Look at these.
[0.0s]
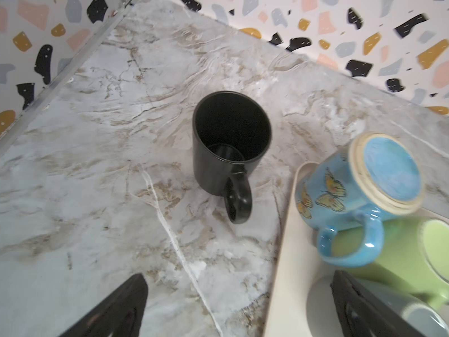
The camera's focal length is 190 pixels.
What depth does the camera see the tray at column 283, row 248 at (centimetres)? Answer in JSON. {"answer_cm": 24.3}
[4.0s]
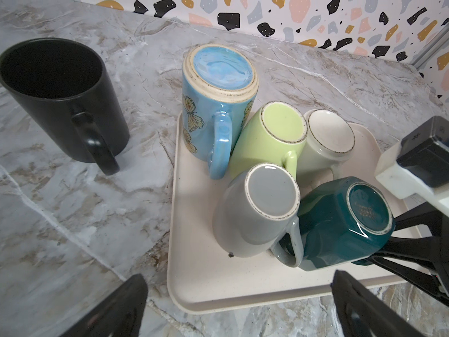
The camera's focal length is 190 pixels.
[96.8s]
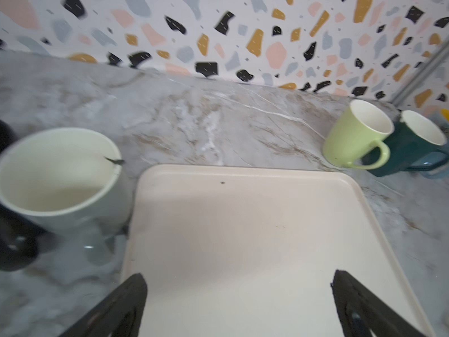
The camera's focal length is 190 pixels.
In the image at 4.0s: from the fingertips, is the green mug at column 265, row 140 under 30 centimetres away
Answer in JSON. {"answer": true}
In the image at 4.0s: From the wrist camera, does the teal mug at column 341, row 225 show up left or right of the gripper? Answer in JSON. {"answer": "right"}
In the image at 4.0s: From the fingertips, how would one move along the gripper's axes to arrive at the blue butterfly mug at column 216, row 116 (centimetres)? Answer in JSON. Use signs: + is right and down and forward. {"right_cm": -2.5, "down_cm": -5.1, "forward_cm": 13.5}
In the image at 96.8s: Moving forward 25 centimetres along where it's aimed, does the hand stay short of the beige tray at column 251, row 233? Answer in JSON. {"answer": false}
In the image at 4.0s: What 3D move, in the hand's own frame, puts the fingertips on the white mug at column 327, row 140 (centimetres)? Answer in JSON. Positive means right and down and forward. {"right_cm": 11.1, "down_cm": -1.7, "forward_cm": 17.2}
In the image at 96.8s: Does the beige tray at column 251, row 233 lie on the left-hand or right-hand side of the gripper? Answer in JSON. {"answer": "right"}
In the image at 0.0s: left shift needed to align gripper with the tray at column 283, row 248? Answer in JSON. {"answer": false}
